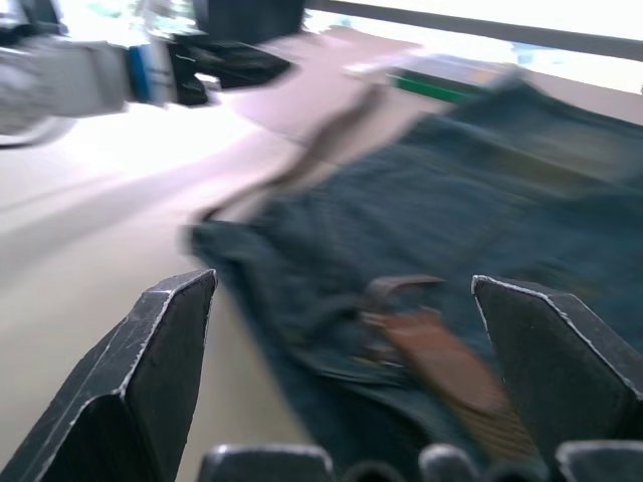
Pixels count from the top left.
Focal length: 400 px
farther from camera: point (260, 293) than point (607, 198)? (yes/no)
no
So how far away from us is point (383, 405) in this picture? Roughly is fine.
~19 cm
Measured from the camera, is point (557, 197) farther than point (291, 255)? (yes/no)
yes
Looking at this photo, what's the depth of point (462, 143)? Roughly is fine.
~40 cm
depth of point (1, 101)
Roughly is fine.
~29 cm
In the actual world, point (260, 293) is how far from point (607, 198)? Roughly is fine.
~29 cm
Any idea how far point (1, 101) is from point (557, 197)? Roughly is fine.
~44 cm
